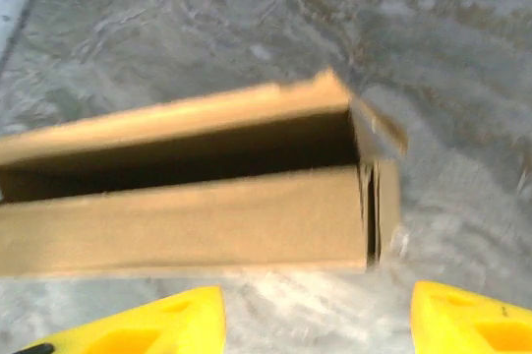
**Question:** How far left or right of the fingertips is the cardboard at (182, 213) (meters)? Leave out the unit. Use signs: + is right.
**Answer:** -0.073

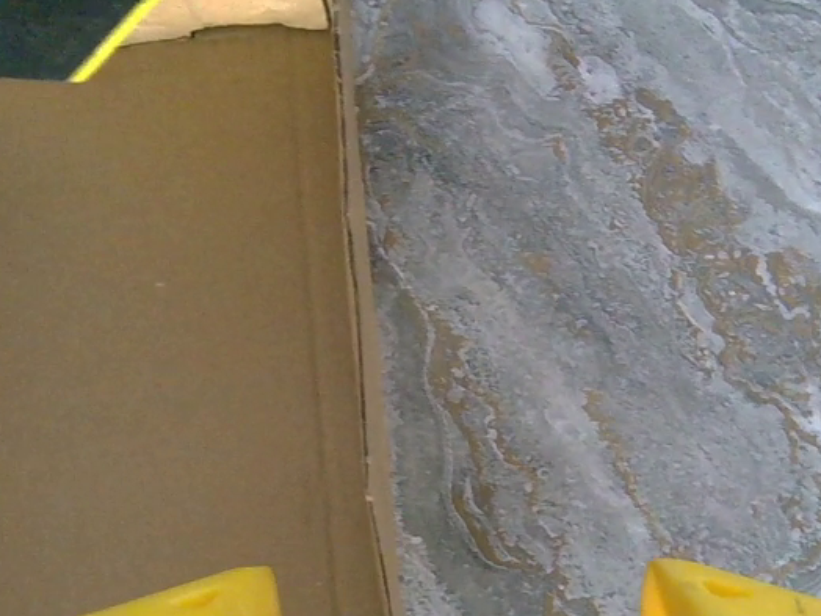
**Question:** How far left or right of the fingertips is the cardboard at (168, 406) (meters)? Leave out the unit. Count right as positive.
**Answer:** -0.095

